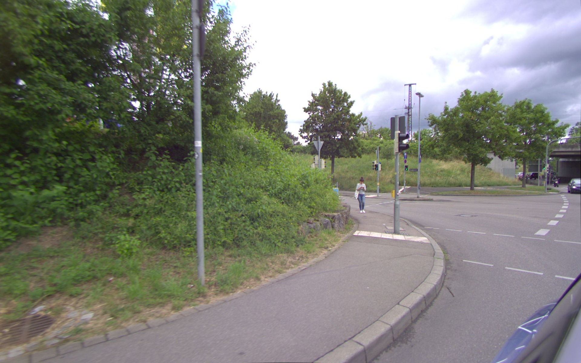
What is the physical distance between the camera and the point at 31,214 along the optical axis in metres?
4.13

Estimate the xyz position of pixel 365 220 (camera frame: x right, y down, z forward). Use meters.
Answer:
(2.92, 1.50, 11.15)

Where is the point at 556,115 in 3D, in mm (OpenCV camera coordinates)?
(31302, -6966, 34856)

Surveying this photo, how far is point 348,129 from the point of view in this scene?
35423 millimetres

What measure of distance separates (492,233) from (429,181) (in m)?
30.6

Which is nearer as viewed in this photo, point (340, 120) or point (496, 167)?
point (340, 120)

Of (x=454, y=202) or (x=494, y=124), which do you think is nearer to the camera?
(x=454, y=202)

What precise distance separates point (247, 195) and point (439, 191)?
28571 mm

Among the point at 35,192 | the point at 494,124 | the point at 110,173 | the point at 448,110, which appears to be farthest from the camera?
the point at 448,110

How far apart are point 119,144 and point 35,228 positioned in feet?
9.70

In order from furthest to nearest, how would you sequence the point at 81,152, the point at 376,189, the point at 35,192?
the point at 376,189 > the point at 81,152 > the point at 35,192

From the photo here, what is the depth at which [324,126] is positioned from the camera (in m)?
35.4

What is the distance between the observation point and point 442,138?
31692mm

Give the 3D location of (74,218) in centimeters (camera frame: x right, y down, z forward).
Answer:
(-321, 59, 454)

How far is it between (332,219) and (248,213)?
2.88 m

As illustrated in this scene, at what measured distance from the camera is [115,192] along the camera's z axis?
5350mm

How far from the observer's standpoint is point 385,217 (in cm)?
1201

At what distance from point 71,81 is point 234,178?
314 cm

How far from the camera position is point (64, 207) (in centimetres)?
455

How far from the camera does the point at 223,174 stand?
6.53m

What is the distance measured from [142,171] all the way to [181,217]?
1.35 m

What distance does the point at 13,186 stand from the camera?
4.02 metres

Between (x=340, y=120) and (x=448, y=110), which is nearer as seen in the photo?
(x=448, y=110)
